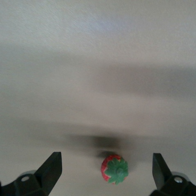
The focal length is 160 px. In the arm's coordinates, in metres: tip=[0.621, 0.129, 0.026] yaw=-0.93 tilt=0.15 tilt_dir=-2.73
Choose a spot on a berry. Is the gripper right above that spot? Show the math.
Berry: pixel (114, 168)
Going straight down, the gripper lands at: (110, 140)
Offset right in the image: about 0.006 m
Offset up in the image: about -0.021 m
Image right, in the arm's axes = (cos(yaw), sin(yaw)) = (cos(-0.93), sin(-0.93)) = (0.598, -0.802)
Image up, in the arm's axes = (-sin(yaw), cos(yaw)) = (0.802, 0.598)
Move = offset right * image right + offset up * image up = 0.006 * (0.598, -0.802) + (-0.021) * (0.802, 0.598) = (-0.013, -0.017) m
Target = tip + move = (0.621, 0.129) + (-0.013, -0.017) = (0.608, 0.112) m
Distance to move = sqrt((-0.013)^2 + (-0.017)^2) = 0.021 m
Lined up (within 0.02 m)? 0.021 >= 0.02, so no
